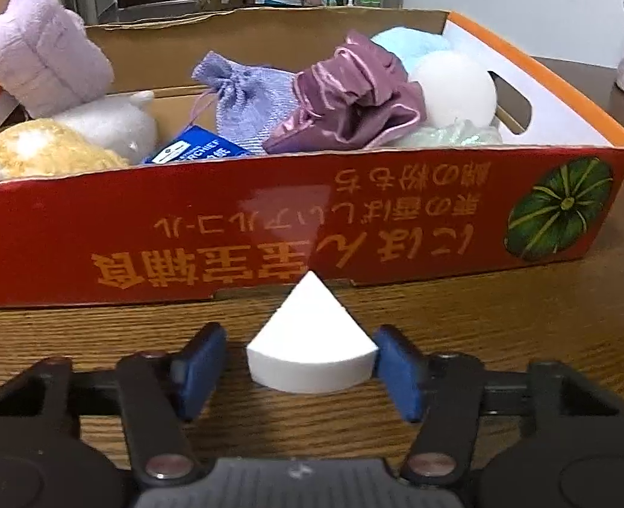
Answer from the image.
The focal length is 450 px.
which one closer to camera, the white wedge sponge at <309, 341> or the spot at pixel <146, 387>?

Looks like the spot at pixel <146, 387>.

What depth does the camera see the table at <4, 364> at?

It's about 15 centimeters away.

Estimate the distance from the camera to the red box at <185, 237>.

Roughly 16 centimeters from the viewpoint.

Give me the depth of the spot at pixel <123, 405>.

The camera is 8 centimeters from the spot at pixel <123, 405>.

